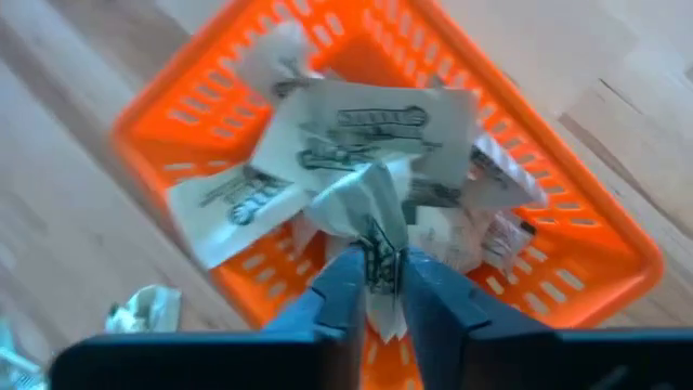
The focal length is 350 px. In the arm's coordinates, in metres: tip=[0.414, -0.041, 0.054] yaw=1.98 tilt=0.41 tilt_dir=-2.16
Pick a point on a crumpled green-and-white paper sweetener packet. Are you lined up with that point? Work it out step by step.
Crumpled green-and-white paper sweetener packet: at (374, 221)
Where the gripper would land: (390, 249)
Error right in the picture ≈ -0.007 m
Error up in the picture ≈ 0.009 m
Picture right, in the arm's axes = (cos(yaw), sin(yaw)) = (cos(1.98), sin(1.98)) = (-0.398, 0.917)
Picture up, in the arm's axes = (-sin(yaw), cos(yaw)) = (-0.917, -0.398)
Move = error right · picture right + error up · picture up = -0.007 · (-0.398, 0.917) + 0.009 · (-0.917, -0.398) = (-0.005, -0.010) m
Target = tip + move = (0.414, -0.041) + (-0.005, -0.010) = (0.409, -0.051) m
Length of the move = √((-0.005)² + (-0.010)²) = 0.011 m
Lined up (within 0.02 m)? 0.011 < 0.02, so yes
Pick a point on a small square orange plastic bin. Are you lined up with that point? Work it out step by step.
Small square orange plastic bin: at (164, 108)
Where the gripper would land: (390, 249)
Error right in the picture ≈ -0.084 m
Error up in the picture ≈ 0.051 m
Picture right, in the arm's axes = (cos(yaw), sin(yaw)) = (cos(1.98), sin(1.98)) = (-0.398, 0.917)
Picture up, in the arm's axes = (-sin(yaw), cos(yaw)) = (-0.917, -0.398)
Move = error right · picture right + error up · picture up = -0.084 · (-0.398, 0.917) + 0.051 · (-0.917, -0.398) = (-0.013, -0.097) m
Target = tip + move = (0.414, -0.041) + (-0.013, -0.097) = (0.401, -0.138) m
Length of the move = √((-0.013)² + (-0.097)²) = 0.098 m
Lined up (within 0.02 m)? 0.098 ≥ 0.02, so no
